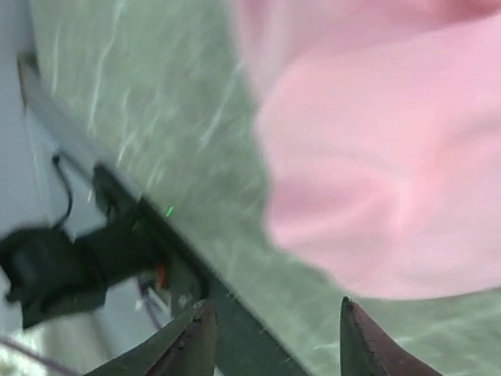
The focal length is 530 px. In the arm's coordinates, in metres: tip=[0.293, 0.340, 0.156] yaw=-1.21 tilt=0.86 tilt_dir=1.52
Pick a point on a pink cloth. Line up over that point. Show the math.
Pink cloth: at (484, 156)
Spot straight below the gripper: (494, 185)
Gap right in the picture ≈ -0.007 m
Gap up in the picture ≈ 0.011 m
Picture right, in the arm's axes = (cos(yaw), sin(yaw)) = (cos(-1.21), sin(-1.21)) = (0.353, -0.936)
Picture up, in the arm's axes = (-sin(yaw), cos(yaw)) = (0.936, 0.353)
Move = gap right × picture right + gap up × picture up = -0.007 × (0.353, -0.936) + 0.011 × (0.936, 0.353) = (0.008, 0.010) m
Goal = tip + move = (0.293, 0.340) + (0.008, 0.010) = (0.301, 0.350) m
Length of the move = √(0.008² + 0.010²) = 0.013 m
Lined up before moving (within 0.02 m)? 0.013 < 0.02, so yes
